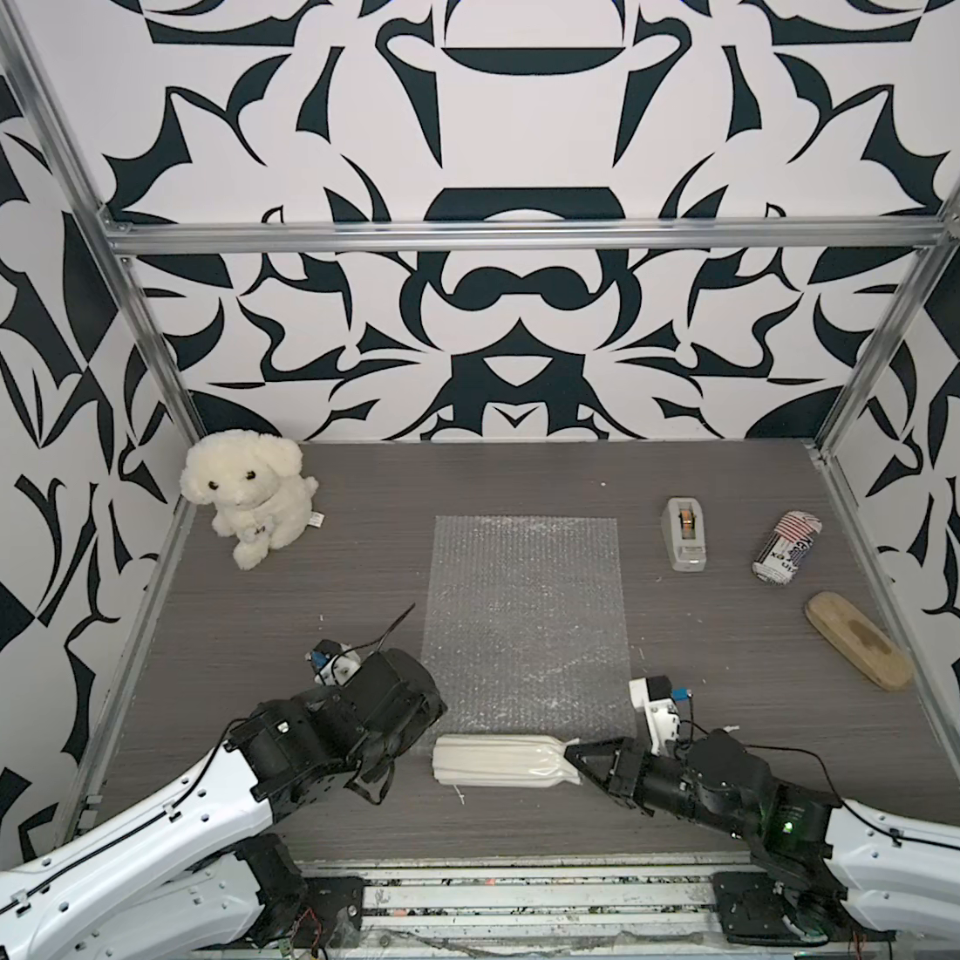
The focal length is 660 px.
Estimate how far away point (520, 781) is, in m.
0.814
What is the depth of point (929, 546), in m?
1.010
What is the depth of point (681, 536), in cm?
106.0
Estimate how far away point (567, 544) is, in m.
1.082
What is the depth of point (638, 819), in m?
0.830
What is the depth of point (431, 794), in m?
0.844
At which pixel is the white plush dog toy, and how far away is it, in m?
(264, 500), 0.992 m
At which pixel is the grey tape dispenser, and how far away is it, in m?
(685, 520), 1.055 m
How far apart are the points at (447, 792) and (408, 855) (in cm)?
8.7
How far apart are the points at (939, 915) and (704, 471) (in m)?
0.799
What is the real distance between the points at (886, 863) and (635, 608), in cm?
48.9
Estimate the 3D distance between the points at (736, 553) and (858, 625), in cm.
19.8
